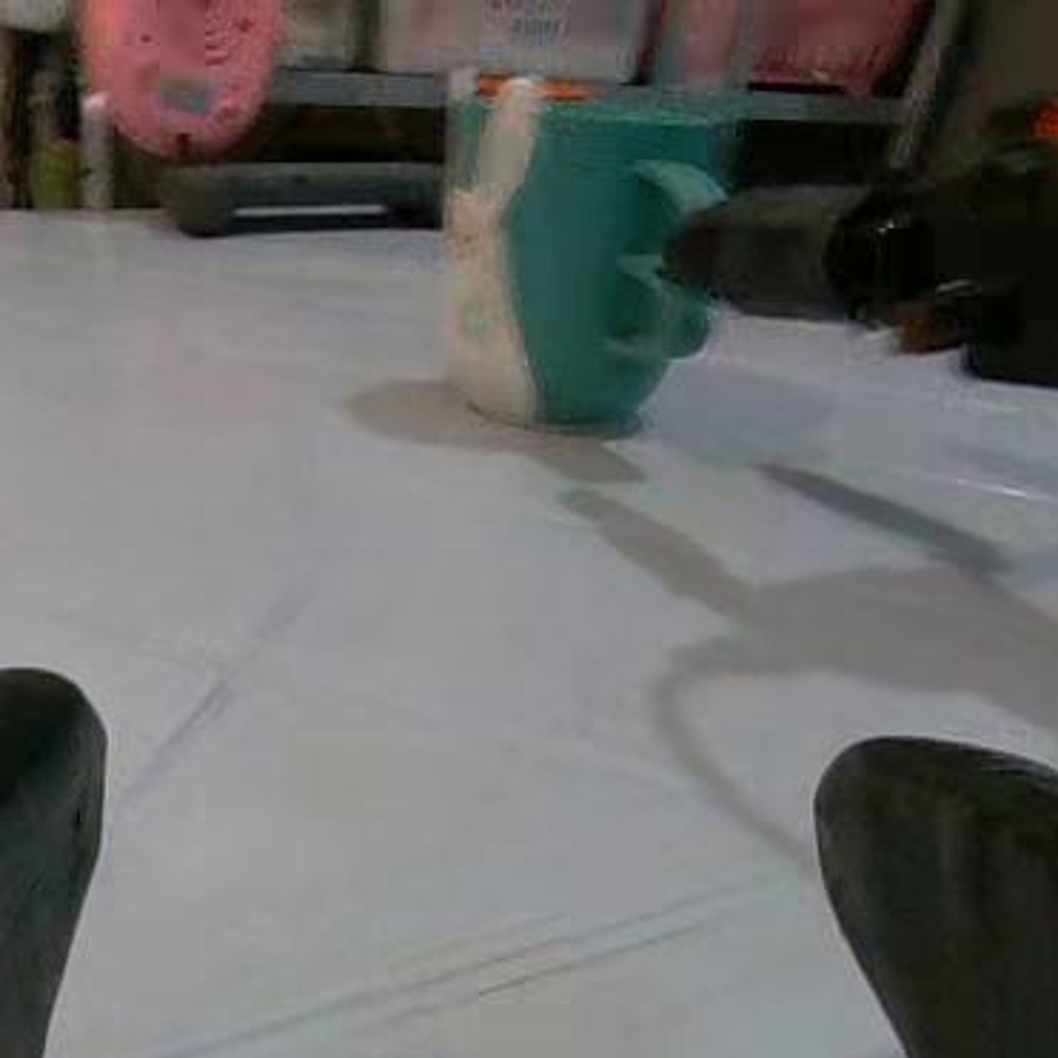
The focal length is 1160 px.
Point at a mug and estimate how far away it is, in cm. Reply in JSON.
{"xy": [568, 326], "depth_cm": 35.4}
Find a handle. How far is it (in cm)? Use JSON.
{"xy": [677, 329], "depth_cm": 33.7}
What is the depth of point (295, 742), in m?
0.213
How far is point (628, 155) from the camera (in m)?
0.325
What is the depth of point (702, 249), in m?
0.290
